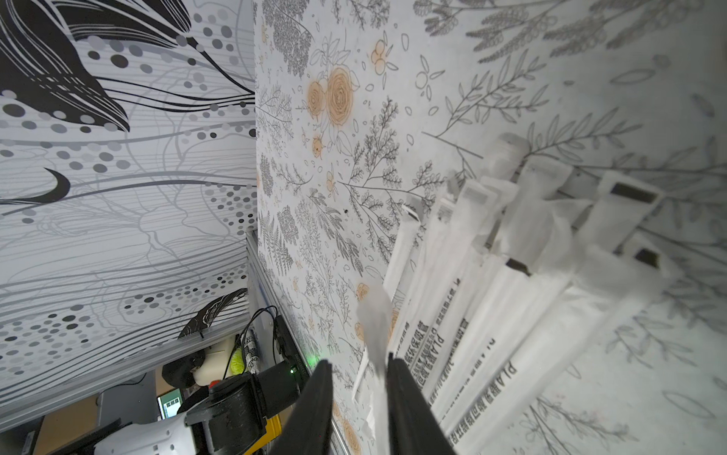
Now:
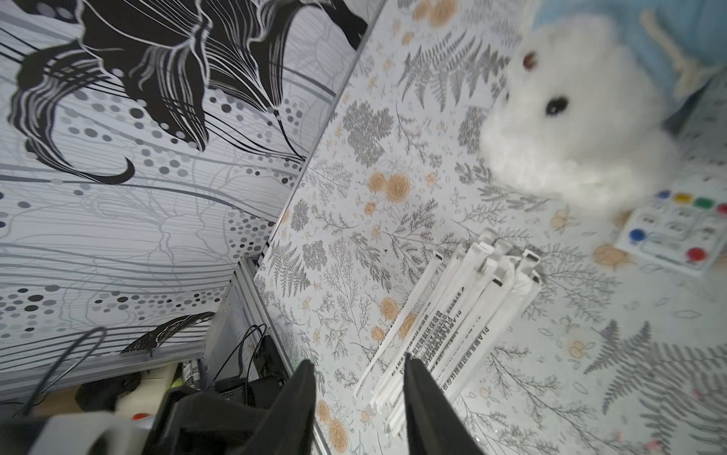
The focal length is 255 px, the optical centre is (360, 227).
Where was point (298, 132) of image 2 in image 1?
[238, 60]
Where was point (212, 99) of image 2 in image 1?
[93, 54]
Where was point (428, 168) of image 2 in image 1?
[371, 33]
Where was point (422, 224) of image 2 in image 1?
[381, 156]
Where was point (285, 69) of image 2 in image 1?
out of view
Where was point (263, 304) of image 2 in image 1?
[270, 282]
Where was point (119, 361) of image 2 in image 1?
[181, 345]
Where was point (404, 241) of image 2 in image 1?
[364, 193]
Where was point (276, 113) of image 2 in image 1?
[192, 42]
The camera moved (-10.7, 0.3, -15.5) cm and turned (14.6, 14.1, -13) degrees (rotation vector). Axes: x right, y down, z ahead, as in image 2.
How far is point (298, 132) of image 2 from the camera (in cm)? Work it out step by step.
Same point in image 1: (238, 60)
Lens distortion: small, but non-square pixels can throw off triangulation
Depth ~ 56.0 cm
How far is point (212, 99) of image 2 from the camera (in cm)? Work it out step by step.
Same point in image 1: (93, 54)
Lens distortion: small, but non-square pixels can throw off triangulation
Depth ~ 43.5 cm
